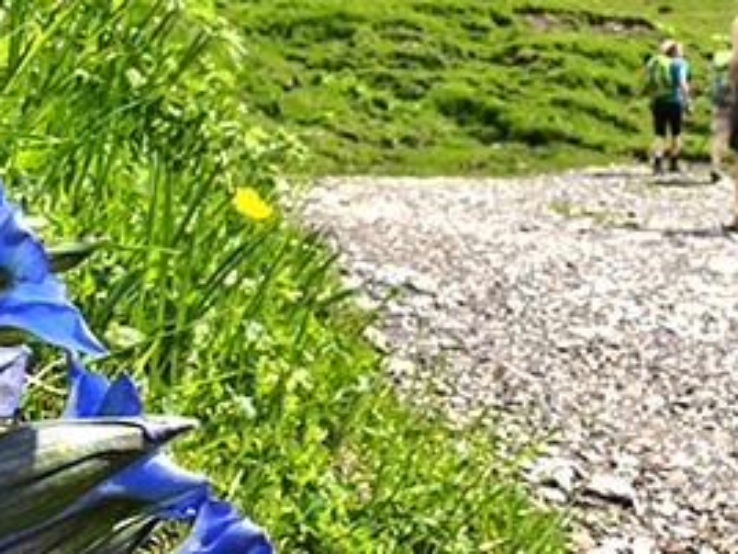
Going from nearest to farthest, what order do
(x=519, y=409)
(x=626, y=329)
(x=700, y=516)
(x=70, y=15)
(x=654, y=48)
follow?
(x=70, y=15), (x=700, y=516), (x=519, y=409), (x=626, y=329), (x=654, y=48)

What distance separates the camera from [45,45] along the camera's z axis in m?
2.52

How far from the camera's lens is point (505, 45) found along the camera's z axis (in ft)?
94.3

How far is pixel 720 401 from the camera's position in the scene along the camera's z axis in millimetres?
7257

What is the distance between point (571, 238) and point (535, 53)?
16.4 m

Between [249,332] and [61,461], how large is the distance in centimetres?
213

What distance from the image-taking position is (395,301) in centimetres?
844

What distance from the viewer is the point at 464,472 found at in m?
4.11

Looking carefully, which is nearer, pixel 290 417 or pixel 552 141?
pixel 290 417

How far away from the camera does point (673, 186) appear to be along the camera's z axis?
19992 mm

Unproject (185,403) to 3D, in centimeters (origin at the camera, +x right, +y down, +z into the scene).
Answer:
(-36, 25, 260)

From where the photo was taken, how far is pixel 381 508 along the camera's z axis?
3.46 meters

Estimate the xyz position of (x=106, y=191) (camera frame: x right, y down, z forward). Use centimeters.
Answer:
(-55, -18, 282)

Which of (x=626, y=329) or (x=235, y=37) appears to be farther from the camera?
(x=626, y=329)

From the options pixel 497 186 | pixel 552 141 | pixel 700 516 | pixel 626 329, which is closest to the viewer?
pixel 700 516

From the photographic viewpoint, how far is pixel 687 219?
50.8 feet

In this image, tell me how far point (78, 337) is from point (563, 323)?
7.55m

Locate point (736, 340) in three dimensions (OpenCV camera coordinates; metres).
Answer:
(2.34, 0.40, 8.56)

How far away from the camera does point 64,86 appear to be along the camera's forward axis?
257 centimetres

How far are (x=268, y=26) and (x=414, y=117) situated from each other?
17.4ft

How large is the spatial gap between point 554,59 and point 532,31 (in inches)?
98.4

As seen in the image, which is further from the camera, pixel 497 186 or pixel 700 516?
pixel 497 186

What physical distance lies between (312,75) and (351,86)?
2.67 feet
